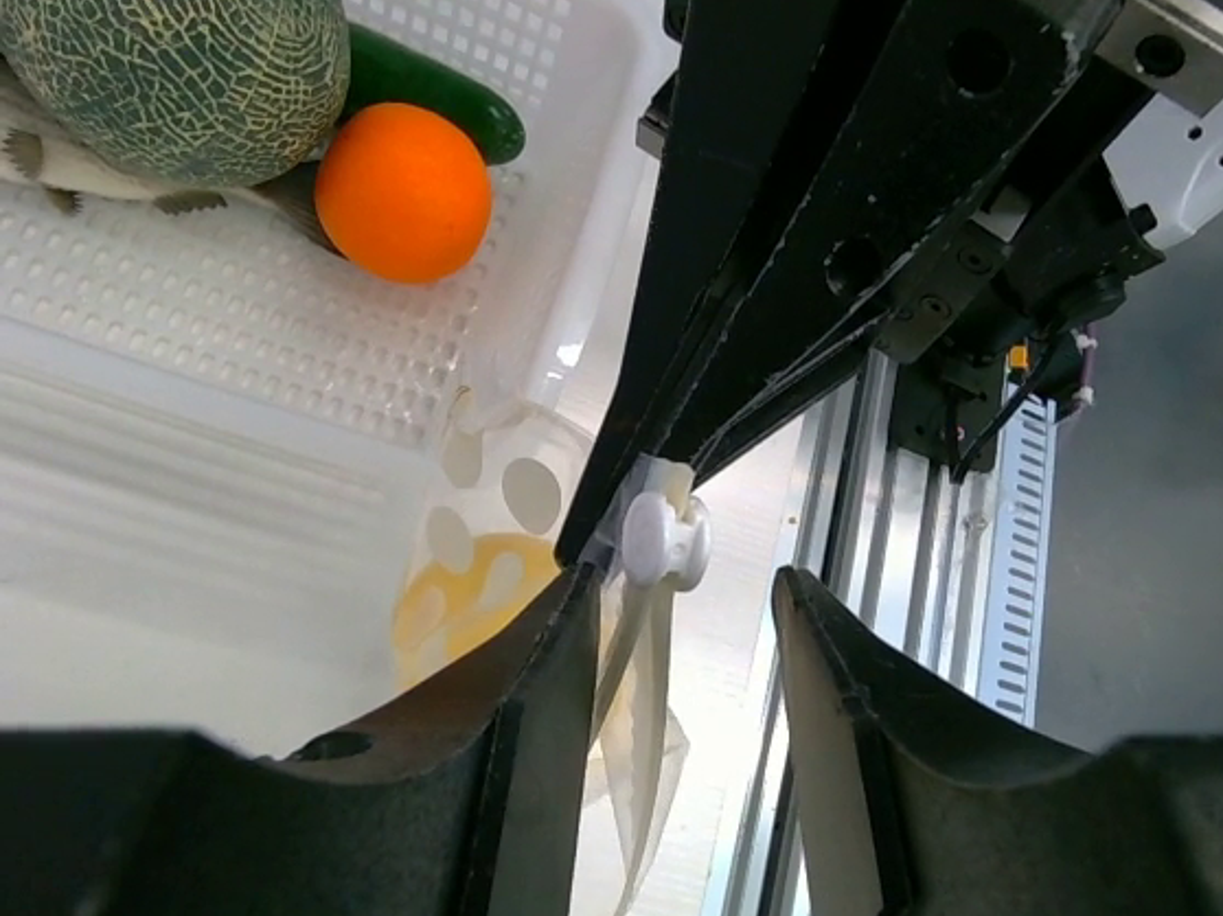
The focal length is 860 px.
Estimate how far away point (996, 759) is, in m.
0.069
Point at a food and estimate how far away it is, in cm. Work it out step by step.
Position in the image: (402, 180)
Endpoints: (367, 270), (442, 119)
Size in pixels = sqrt((442 - 367)^2 + (270 - 119)^2) = 169 px
Actual size ≈ 7.4 cm
Depth = focal length * actual size / size in pixels = 860 * 7.4 / 169 = 37.7 cm
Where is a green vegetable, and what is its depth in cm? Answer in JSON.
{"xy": [386, 71], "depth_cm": 38.7}
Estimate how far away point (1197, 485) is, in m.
0.579
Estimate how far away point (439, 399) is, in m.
0.409
